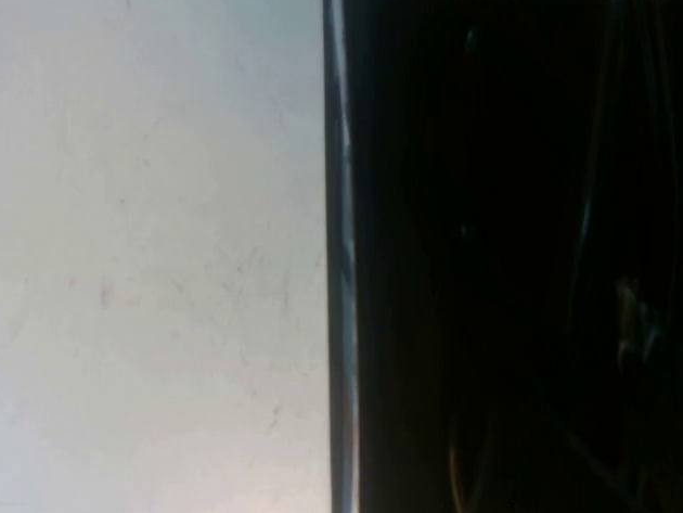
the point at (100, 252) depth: 14.8 centimeters
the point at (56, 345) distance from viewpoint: 15.1 centimeters
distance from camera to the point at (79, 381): 15.2 centimeters
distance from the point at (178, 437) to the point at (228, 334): 2.8 centimeters
